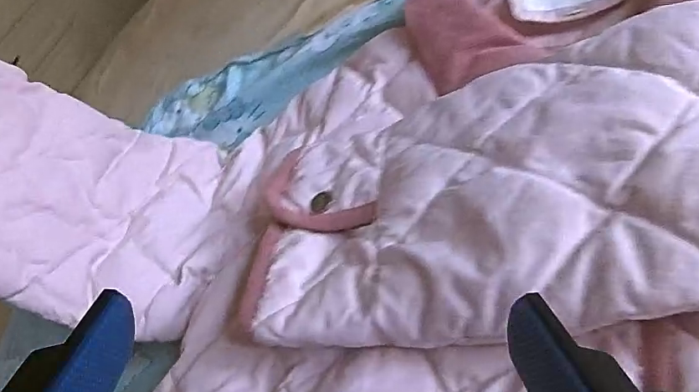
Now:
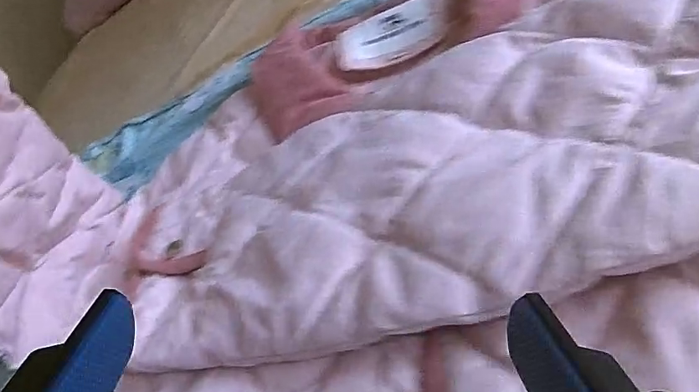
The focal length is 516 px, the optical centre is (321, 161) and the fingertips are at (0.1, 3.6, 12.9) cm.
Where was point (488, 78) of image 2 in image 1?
out of view
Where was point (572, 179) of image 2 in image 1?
out of view
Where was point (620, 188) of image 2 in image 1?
out of view
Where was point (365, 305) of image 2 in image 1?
[602, 283]
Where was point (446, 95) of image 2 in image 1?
[662, 57]
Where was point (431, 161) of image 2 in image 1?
[660, 126]
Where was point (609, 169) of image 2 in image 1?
out of view
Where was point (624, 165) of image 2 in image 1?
out of view
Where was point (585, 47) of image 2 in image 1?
out of view
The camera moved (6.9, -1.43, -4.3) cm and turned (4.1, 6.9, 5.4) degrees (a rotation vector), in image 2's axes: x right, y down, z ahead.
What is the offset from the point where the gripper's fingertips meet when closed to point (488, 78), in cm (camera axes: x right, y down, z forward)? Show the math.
In image 1: out of view, so can't triangulate
Estimated depth ≈ 26.8 cm
Right of the camera ≈ 9.1 cm
Down from the camera ≈ -4.5 cm
Offset = (right, down, depth) - fingertips = (9.1, -4.5, 26.8) - (0.1, 3.6, 12.9) = (9.0, -8.1, 13.9) cm
Between the fingers? no
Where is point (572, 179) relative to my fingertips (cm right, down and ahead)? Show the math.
In image 1: out of view, so can't triangulate
Estimated depth ≈ 20.1 cm
Right of the camera ≈ 10.7 cm
Down from the camera ≈ 0.8 cm
Offset = (right, down, depth) - fingertips = (10.7, 0.8, 20.1) - (0.1, 3.6, 12.9) = (10.6, -2.8, 7.2) cm
Between the fingers? no
